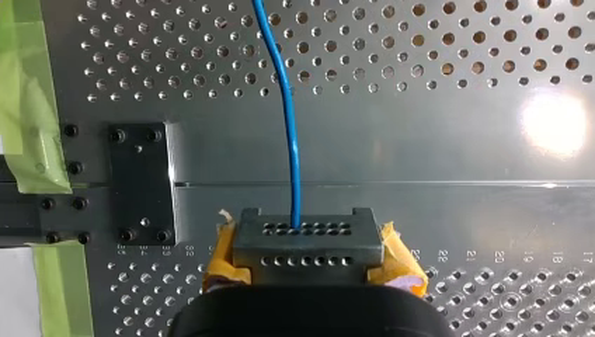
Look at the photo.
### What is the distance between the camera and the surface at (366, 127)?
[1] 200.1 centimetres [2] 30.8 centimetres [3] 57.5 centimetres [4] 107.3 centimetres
[2]

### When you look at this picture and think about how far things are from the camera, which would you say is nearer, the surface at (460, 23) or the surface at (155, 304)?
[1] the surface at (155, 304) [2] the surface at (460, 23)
[2]

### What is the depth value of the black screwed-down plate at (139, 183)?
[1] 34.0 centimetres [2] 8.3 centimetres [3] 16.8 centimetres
[1]

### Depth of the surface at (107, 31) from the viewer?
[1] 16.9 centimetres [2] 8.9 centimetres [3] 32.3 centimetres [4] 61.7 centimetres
[3]

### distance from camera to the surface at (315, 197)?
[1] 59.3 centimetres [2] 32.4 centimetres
[2]

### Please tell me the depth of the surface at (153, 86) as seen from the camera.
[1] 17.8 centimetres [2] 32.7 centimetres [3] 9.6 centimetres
[2]

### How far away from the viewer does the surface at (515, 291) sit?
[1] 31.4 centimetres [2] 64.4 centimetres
[1]

